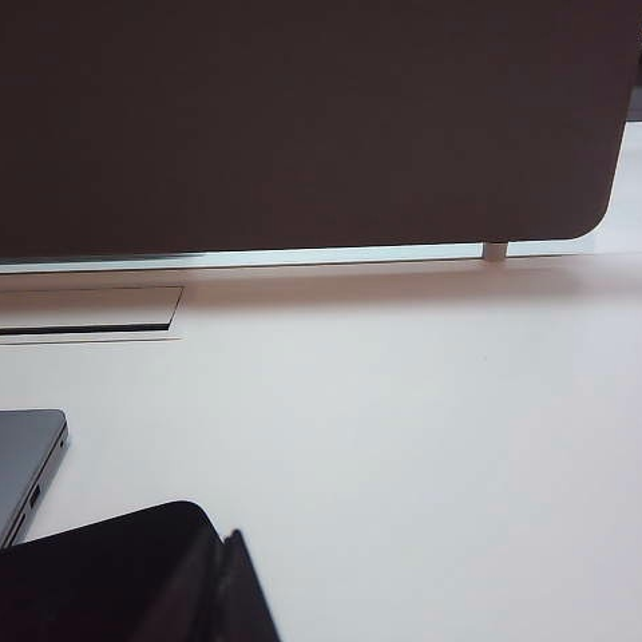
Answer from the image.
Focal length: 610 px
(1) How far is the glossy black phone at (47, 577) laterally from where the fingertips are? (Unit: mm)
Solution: left: 100 millimetres
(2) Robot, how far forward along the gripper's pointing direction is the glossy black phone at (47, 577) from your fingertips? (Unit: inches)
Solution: 4.4 inches
